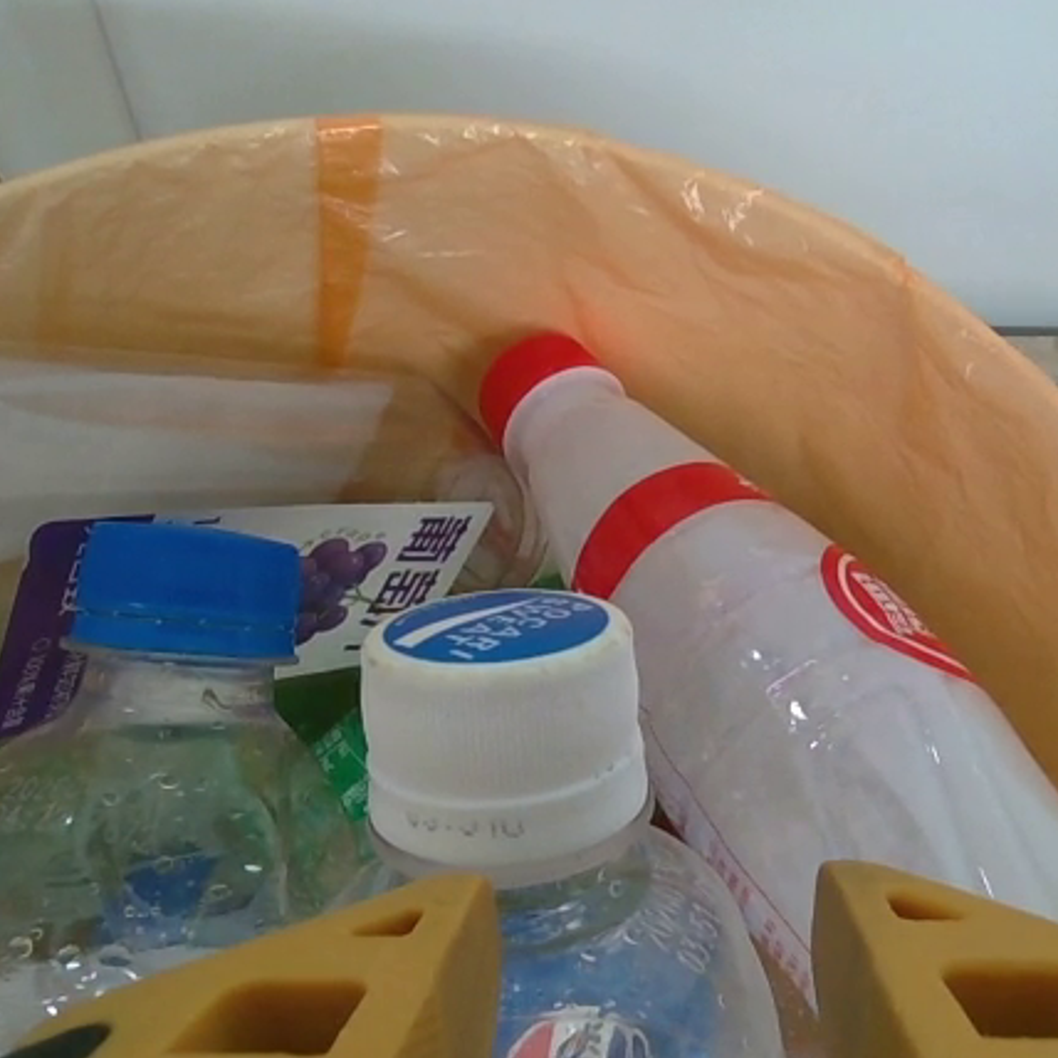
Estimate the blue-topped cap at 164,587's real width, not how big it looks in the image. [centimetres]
I'd put it at 1.8 centimetres.
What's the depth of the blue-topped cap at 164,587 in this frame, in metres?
Somewhere near 0.134 metres.
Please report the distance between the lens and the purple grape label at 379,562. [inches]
That's 8.0 inches.
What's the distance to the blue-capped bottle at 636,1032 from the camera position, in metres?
About 0.103 metres from the camera.
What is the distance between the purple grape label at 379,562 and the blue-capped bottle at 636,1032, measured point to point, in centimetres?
I get 12.4 centimetres.
